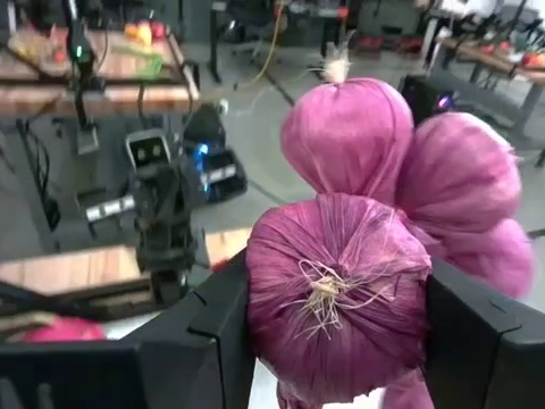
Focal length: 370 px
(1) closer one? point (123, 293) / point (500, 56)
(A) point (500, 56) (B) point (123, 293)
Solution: B
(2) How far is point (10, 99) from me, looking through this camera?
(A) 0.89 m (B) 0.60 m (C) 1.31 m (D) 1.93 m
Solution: C
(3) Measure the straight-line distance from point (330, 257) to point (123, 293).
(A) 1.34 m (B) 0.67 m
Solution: B
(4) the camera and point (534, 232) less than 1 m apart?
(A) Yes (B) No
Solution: B
